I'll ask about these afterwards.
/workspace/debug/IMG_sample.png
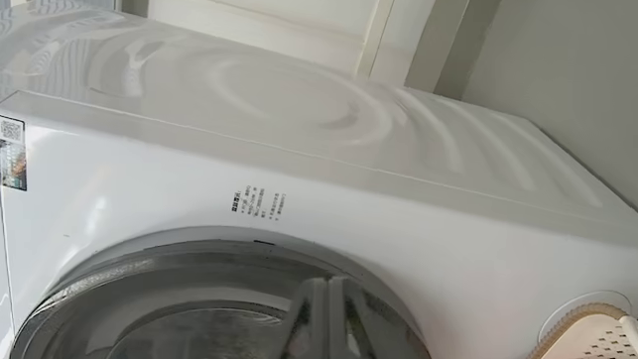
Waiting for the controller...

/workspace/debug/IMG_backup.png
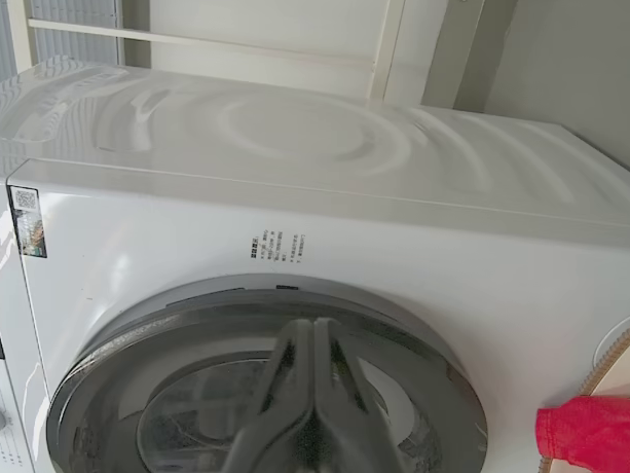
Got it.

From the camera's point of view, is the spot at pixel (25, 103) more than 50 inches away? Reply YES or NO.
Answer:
NO
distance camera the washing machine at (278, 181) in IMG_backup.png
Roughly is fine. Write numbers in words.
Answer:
Twenty inches
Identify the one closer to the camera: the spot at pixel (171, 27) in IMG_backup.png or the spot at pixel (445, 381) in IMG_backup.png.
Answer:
The spot at pixel (445, 381) in IMG_backup.png
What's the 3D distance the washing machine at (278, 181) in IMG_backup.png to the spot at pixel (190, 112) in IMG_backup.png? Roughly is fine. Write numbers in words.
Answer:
Nine inches
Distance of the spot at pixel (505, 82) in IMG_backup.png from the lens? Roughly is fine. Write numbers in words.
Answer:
Forty-six inches
